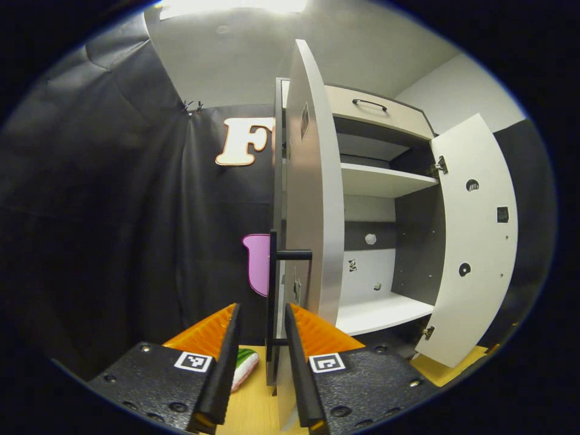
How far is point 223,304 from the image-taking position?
677 millimetres

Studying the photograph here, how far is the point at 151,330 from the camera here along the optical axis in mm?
461

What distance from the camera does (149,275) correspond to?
51.9cm

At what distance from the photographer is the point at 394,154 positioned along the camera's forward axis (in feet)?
2.04

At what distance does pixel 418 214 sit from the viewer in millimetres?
558

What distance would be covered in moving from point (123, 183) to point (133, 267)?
0.997 feet

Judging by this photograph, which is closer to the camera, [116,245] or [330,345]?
[330,345]

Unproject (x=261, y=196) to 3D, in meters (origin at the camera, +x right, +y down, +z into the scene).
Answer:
(-0.106, -0.090, 0.724)

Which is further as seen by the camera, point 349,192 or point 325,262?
point 349,192

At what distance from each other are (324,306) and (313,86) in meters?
0.22

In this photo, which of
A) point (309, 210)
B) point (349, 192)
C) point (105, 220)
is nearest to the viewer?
point (309, 210)

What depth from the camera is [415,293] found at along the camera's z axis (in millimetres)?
524

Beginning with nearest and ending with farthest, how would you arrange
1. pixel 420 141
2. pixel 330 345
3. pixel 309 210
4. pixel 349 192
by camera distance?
pixel 330 345, pixel 309 210, pixel 420 141, pixel 349 192

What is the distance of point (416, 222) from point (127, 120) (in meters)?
1.00

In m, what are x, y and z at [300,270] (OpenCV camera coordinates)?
(0.012, 0.066, 0.202)

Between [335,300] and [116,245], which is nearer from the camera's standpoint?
[335,300]

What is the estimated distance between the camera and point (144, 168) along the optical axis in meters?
0.49

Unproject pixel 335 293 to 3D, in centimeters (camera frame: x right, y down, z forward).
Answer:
(3.5, 6.2, 12.8)

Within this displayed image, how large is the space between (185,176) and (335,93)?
0.67m

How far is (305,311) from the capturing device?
129mm

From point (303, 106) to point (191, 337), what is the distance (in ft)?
0.86

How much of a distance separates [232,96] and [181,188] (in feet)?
2.19

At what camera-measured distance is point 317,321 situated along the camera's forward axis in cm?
11.1
